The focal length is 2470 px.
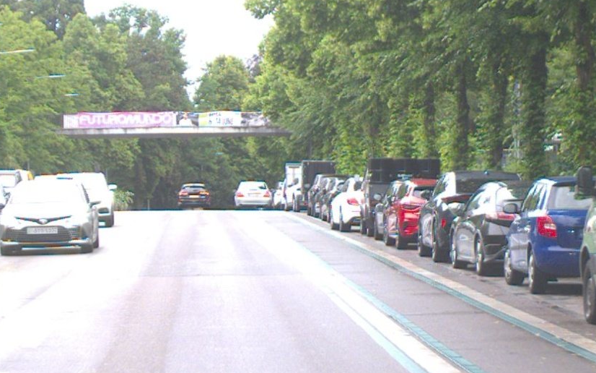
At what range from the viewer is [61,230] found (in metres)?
48.0

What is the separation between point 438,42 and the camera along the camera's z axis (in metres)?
71.7

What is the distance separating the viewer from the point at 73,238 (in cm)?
4827

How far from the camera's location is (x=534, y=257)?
112ft

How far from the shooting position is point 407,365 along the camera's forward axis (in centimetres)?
1994

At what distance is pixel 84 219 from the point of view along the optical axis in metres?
48.2

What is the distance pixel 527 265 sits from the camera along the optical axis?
34450 millimetres
